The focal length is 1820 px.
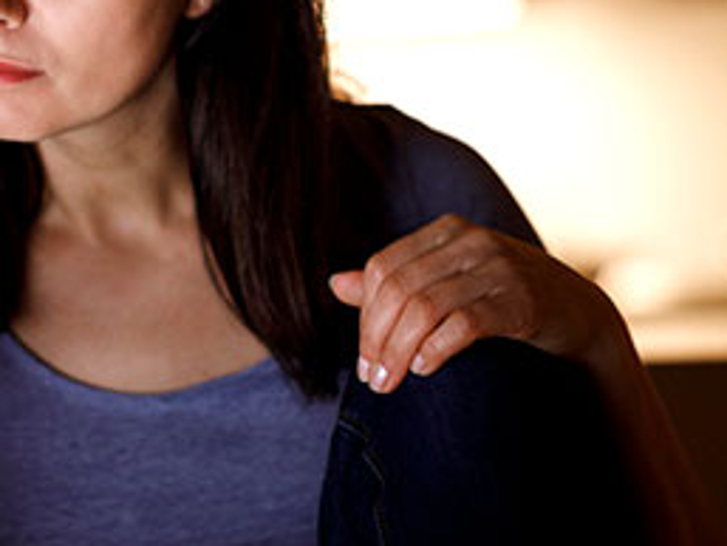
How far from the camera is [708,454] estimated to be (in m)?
2.05

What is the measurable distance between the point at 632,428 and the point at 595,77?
2380mm

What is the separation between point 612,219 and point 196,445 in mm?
2325

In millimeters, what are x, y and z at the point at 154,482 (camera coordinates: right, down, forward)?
(-154, 154, 1344)

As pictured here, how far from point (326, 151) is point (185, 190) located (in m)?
0.12

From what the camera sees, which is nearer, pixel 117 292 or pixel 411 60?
pixel 117 292

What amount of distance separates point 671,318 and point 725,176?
0.76m

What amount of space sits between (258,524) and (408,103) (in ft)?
8.12

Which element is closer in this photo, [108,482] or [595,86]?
[108,482]

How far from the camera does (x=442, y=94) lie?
3723mm

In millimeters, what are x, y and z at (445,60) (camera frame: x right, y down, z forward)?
(167, -432, 3702)

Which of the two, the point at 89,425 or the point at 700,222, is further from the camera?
the point at 700,222

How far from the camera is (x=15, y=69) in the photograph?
132 centimetres

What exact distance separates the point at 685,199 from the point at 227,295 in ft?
7.22

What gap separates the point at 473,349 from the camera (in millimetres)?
1131

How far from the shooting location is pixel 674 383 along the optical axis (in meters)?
2.05

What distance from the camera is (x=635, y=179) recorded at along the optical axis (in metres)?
3.55

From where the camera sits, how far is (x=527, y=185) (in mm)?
3664

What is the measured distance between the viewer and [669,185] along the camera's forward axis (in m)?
3.52

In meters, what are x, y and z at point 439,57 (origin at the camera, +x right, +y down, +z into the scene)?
(0.16, -0.44, 3.71)

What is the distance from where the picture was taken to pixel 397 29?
3636mm
